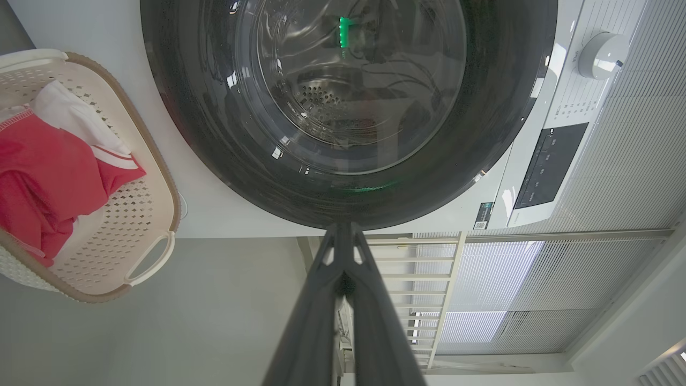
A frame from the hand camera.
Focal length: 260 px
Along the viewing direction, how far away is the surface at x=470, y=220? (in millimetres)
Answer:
Somewhere near 485 millimetres.
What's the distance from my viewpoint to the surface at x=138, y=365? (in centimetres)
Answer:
About 50.7 centimetres from the camera.
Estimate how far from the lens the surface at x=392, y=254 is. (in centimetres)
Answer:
166.9 centimetres, roughly.
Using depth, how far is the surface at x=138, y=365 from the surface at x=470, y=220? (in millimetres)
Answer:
That's roughly 725 millimetres.
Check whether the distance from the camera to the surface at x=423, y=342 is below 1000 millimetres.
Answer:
No.
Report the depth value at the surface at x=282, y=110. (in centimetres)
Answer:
I'd say 42.0 centimetres.
